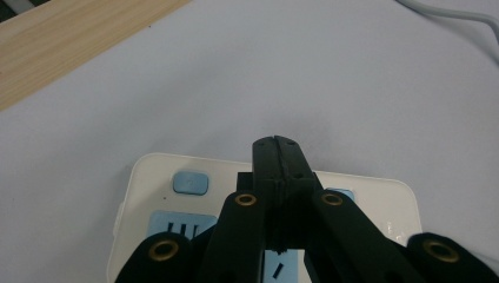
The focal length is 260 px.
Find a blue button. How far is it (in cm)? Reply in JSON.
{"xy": [191, 182], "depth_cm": 13.6}
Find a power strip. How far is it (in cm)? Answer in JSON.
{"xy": [377, 197], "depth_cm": 15.2}
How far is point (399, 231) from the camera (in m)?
0.146
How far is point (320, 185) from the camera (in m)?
0.085
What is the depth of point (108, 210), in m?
0.154
